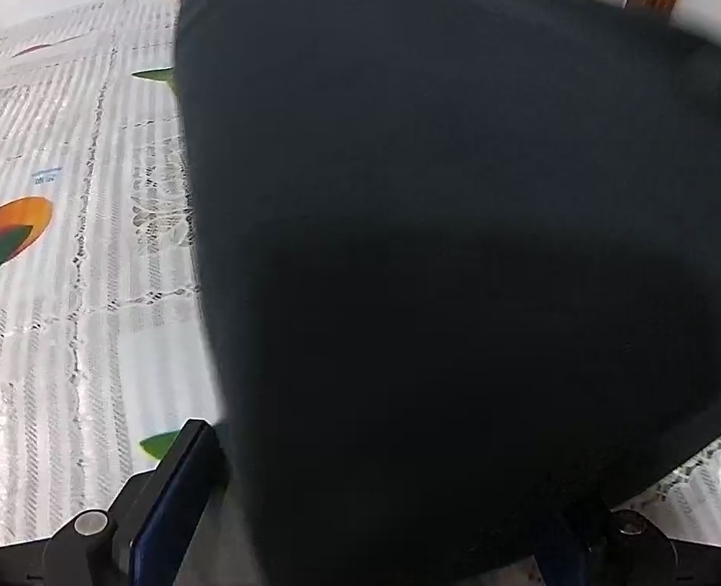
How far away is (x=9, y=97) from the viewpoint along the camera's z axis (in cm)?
23.6

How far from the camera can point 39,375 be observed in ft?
0.404

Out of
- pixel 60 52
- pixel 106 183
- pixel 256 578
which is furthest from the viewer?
pixel 60 52

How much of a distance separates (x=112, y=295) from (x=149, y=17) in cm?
31.3

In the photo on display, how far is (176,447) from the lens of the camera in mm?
96

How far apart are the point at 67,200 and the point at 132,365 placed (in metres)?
0.098

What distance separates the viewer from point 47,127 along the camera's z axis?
0.693ft

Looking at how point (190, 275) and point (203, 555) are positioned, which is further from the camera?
point (190, 275)

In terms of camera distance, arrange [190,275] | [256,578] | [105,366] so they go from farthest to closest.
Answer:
[190,275], [105,366], [256,578]

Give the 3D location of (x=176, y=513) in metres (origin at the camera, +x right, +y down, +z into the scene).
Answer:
(-0.036, 0.043, 0.081)

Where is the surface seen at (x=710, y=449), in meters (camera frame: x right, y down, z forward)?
(0.123, 0.054, 0.127)

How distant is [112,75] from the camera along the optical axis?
251 mm

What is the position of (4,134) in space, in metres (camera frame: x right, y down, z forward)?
(-0.205, -0.094, 0.207)

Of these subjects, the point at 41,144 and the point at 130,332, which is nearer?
the point at 130,332

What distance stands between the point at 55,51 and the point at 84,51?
0.033m

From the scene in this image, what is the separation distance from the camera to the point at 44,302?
0.141 m

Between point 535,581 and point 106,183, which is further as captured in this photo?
point 106,183

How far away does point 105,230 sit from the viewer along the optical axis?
0.165 m

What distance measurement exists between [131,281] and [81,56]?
24.6 cm

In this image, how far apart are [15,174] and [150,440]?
167 mm

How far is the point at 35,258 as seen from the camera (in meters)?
0.153

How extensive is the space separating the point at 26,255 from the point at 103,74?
0.540 ft

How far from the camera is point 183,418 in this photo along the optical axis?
0.397ft
